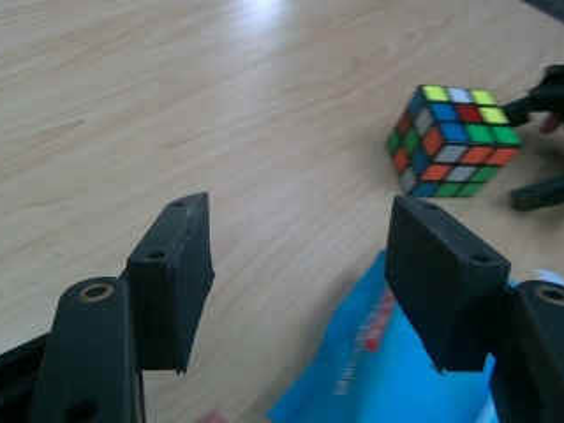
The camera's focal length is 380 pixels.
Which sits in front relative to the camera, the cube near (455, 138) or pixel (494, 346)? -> Pixel (494, 346), it seems.
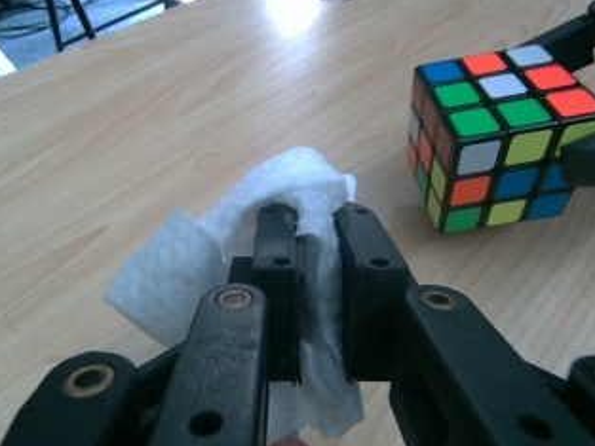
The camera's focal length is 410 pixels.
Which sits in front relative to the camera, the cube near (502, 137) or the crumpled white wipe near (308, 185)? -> The crumpled white wipe, it seems.
